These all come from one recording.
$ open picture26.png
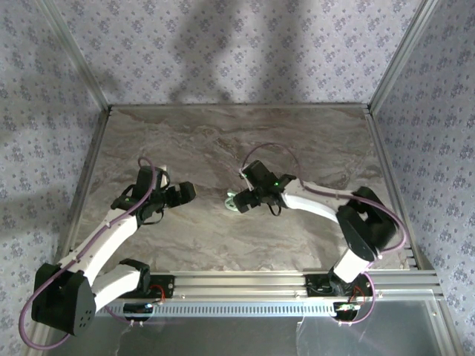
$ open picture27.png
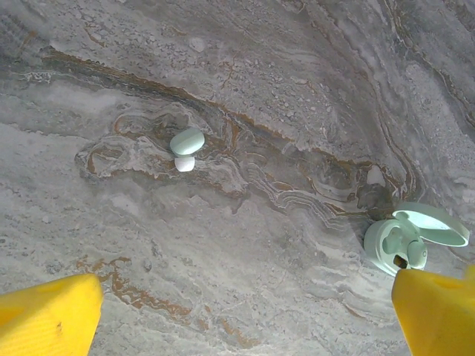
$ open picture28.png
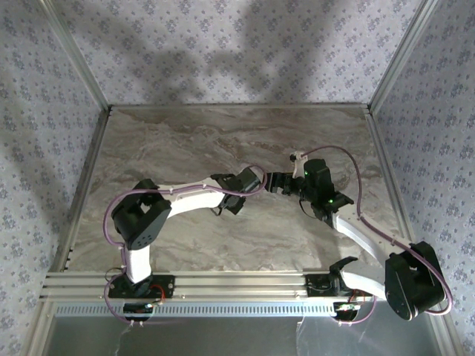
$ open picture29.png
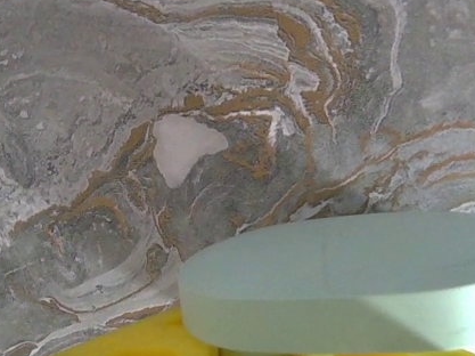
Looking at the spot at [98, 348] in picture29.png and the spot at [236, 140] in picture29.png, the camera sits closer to the spot at [98, 348] in picture29.png.
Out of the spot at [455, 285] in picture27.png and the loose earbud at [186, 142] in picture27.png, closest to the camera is the spot at [455, 285] in picture27.png.
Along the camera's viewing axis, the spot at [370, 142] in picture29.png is 10.4 centimeters out.
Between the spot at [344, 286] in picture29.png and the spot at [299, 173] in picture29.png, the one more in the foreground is the spot at [344, 286] in picture29.png.
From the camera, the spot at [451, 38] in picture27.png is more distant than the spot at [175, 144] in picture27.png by 14.0 centimeters.
